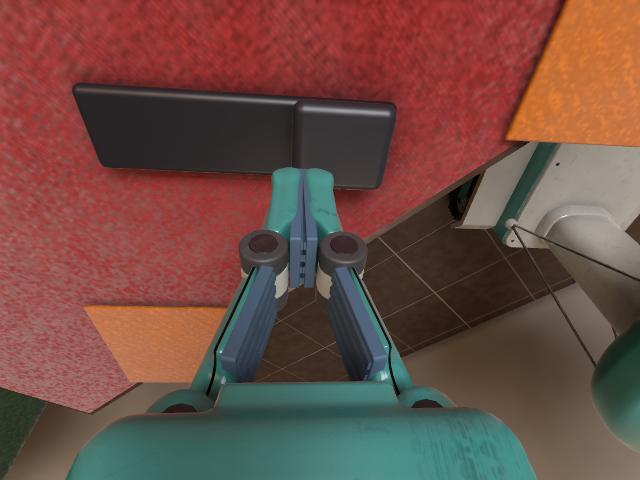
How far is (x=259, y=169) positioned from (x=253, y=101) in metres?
0.037

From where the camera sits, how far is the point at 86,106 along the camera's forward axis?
0.537 ft

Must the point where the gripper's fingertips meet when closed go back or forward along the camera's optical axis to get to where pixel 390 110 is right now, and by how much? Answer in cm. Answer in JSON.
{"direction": "forward", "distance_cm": 2.6}

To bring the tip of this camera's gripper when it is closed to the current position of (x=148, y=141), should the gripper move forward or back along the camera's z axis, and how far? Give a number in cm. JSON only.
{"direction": "forward", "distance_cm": 4.1}

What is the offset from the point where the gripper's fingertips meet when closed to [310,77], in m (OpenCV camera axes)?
(0.003, -0.069, 0.031)

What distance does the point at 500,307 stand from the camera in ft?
4.873

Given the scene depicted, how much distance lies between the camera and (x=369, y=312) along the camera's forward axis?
8.6 centimetres

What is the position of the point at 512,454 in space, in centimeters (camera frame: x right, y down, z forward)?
(2.9, 3.2, 5.1)

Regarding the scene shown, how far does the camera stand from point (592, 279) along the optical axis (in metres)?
0.731

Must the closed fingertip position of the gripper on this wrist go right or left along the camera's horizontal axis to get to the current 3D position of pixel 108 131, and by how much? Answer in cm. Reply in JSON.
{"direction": "left", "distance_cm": 10.1}

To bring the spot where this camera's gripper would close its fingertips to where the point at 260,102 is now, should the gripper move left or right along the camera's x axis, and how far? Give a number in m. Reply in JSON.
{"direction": "left", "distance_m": 0.022}

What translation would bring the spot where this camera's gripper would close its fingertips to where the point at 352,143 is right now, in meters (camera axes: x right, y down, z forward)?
(0.024, -0.037, 0.034)

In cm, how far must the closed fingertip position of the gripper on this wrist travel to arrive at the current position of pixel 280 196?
1.6

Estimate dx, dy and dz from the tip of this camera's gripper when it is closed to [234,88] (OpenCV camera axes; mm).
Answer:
(-36, -65, 33)

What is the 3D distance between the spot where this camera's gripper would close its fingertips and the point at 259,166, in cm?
6.6

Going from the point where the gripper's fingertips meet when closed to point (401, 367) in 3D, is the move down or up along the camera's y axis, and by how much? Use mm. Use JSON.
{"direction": "down", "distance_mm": 43}

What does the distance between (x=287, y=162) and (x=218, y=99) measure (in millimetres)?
46

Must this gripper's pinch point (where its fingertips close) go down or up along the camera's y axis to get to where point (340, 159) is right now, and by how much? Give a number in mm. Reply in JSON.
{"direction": "up", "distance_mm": 31}

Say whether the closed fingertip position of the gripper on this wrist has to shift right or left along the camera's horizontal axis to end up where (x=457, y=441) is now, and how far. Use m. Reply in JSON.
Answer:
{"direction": "right", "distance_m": 0.028}

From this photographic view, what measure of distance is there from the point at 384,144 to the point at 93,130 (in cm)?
14.8
